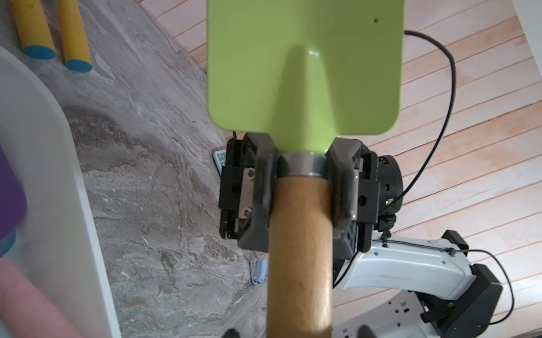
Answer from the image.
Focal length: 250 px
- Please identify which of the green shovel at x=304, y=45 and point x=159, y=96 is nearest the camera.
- The green shovel at x=304, y=45, I think.
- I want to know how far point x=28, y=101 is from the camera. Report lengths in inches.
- Depth: 8.4in.
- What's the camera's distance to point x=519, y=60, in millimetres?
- Roughly 668mm.
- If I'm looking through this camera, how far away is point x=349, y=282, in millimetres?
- Its depth is about 316mm.
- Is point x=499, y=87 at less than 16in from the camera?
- nope
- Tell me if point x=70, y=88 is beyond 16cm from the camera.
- yep
